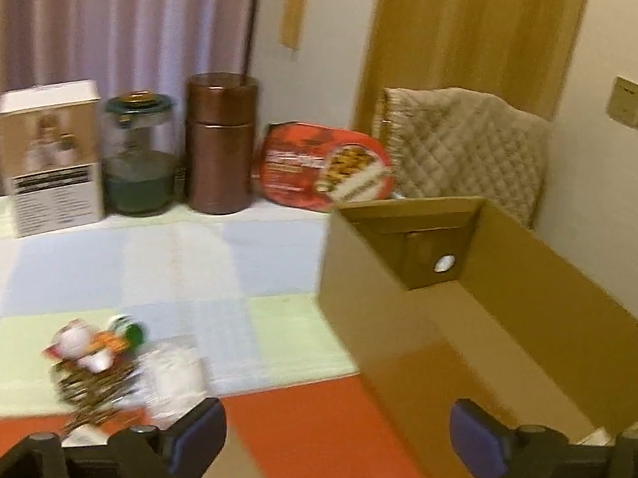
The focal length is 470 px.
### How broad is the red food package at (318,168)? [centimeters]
Somewhere near 12.8cm.

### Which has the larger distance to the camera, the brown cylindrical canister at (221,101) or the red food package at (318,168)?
The red food package, I'd say.

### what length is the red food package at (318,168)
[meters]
About 0.205m.

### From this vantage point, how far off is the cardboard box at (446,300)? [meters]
Close to 0.579m.

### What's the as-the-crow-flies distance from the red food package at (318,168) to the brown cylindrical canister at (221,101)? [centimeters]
I'd say 18.3cm.

